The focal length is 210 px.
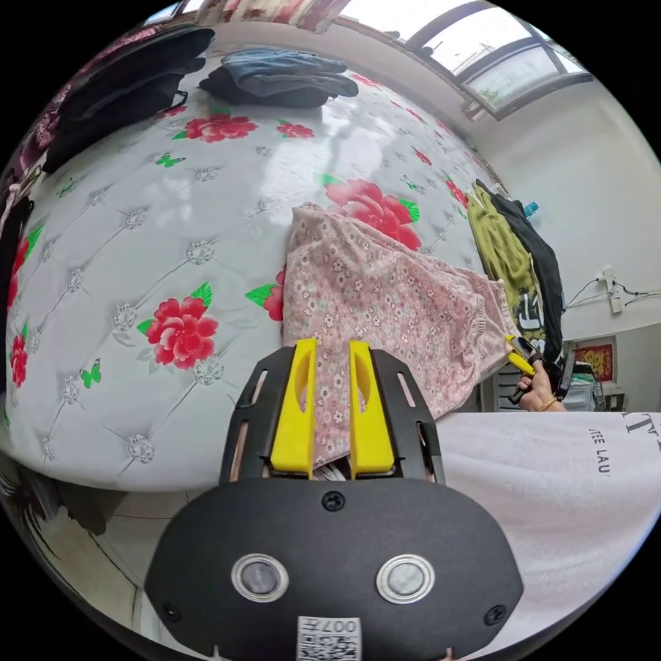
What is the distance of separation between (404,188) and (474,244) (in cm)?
26.2

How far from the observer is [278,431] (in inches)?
2.72

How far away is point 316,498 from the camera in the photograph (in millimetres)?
44

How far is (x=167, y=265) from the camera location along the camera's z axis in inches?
7.06

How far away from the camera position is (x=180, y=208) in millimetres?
189

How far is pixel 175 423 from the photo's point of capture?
151mm

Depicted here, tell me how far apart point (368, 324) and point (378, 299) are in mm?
37

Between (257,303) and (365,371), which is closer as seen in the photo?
(365,371)

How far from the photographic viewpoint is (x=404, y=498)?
4.3 centimetres

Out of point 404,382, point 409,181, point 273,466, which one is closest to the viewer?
point 273,466

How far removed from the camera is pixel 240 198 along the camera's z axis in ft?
0.73

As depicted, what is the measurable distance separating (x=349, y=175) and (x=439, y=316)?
287mm

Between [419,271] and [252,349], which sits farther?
[419,271]

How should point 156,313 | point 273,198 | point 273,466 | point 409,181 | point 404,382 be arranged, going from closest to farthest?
point 273,466 < point 404,382 < point 156,313 < point 273,198 < point 409,181

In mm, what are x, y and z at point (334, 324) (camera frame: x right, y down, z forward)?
(4, -7, 220)

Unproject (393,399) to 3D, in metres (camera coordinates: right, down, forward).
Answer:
(0.026, 0.029, 0.080)

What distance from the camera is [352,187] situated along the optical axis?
301 mm

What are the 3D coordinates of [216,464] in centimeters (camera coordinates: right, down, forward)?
(-11.2, 12.8, 15.6)

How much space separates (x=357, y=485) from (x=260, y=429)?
0.04 m

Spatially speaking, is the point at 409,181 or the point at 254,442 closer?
the point at 254,442

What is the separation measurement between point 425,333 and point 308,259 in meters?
0.18

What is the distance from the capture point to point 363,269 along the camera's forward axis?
0.25 metres

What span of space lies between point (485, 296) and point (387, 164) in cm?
36.9
